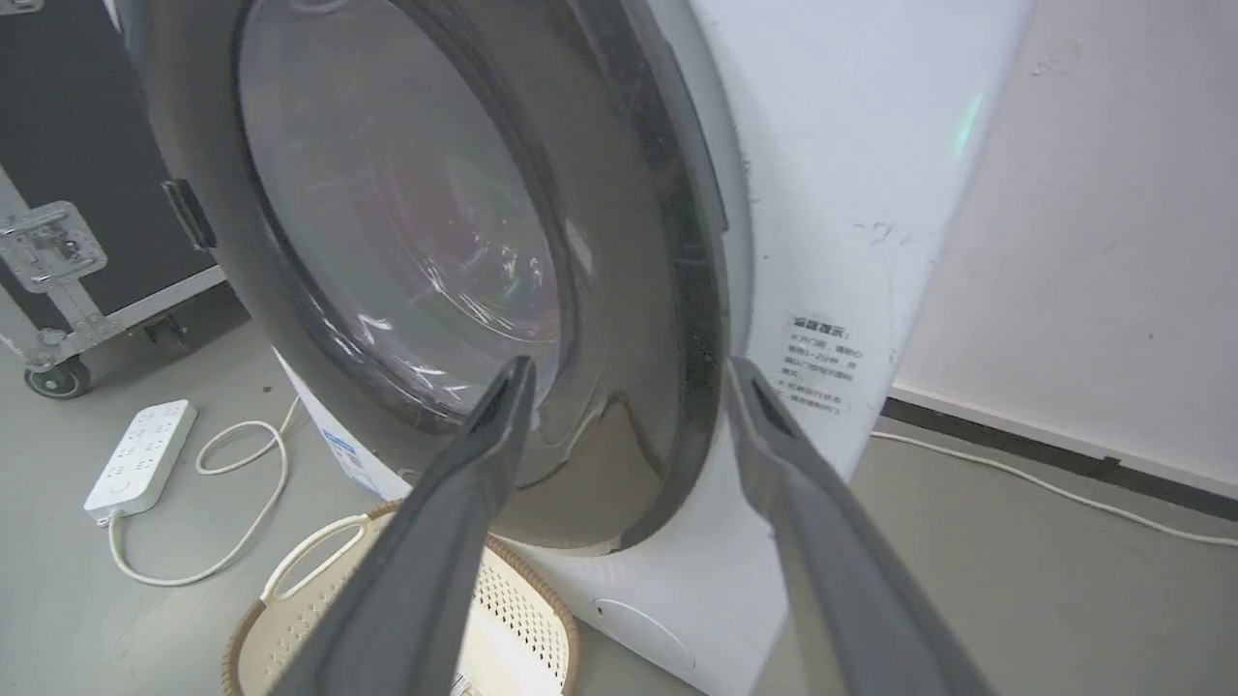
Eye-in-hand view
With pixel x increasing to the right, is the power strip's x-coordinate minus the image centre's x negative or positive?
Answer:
Negative.
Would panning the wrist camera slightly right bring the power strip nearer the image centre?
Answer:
No.
